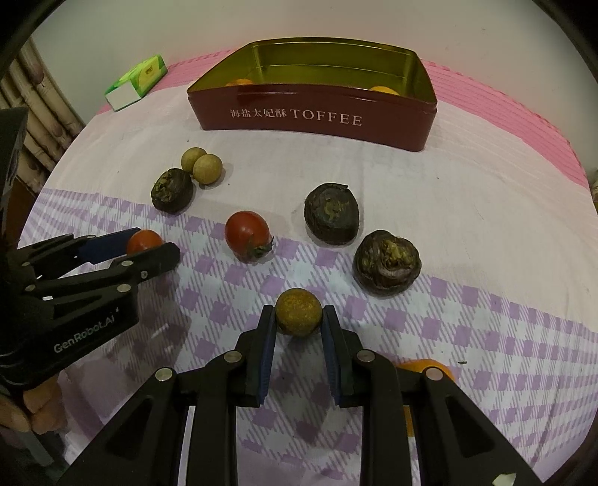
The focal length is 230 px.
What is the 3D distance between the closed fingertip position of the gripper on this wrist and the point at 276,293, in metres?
0.020

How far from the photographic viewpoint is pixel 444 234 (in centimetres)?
13.9

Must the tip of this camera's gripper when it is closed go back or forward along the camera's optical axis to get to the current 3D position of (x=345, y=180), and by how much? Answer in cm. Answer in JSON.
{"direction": "forward", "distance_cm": 3.5}

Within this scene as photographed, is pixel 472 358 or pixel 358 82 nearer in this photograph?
pixel 472 358

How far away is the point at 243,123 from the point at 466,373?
0.273 meters

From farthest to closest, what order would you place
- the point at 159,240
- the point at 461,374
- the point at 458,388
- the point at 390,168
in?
1. the point at 390,168
2. the point at 159,240
3. the point at 461,374
4. the point at 458,388

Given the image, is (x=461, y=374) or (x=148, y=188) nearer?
(x=461, y=374)

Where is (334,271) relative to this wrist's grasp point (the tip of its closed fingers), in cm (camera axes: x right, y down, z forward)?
(2.1, -2.6, 0.8)

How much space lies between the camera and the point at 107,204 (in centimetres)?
19.0

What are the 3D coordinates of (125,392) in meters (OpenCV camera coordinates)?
(-0.132, 0.106, 0.116)

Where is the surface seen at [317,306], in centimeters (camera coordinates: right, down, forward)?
(1.0, 2.6, 11.1)

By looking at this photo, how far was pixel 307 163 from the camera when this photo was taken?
0.174 m

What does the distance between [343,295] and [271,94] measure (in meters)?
0.165

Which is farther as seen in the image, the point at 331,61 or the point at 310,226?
the point at 331,61

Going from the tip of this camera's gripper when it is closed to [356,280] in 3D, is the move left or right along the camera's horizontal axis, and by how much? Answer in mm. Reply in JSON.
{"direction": "right", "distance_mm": 34}

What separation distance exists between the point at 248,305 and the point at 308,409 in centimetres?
7.2

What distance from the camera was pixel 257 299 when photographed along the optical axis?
0.446 feet

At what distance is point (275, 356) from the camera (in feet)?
0.401

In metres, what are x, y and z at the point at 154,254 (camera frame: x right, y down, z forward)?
(-0.092, 0.000, 0.128)

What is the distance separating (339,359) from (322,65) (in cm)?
35.8

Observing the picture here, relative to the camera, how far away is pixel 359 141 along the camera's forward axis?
18.0 centimetres

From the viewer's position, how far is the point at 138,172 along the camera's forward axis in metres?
0.201

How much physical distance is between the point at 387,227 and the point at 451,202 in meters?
0.064

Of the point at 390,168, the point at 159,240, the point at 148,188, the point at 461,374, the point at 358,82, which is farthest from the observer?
the point at 358,82

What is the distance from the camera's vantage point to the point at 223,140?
0.653ft

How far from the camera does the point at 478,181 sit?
0.505 ft

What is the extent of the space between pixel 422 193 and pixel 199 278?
0.174m
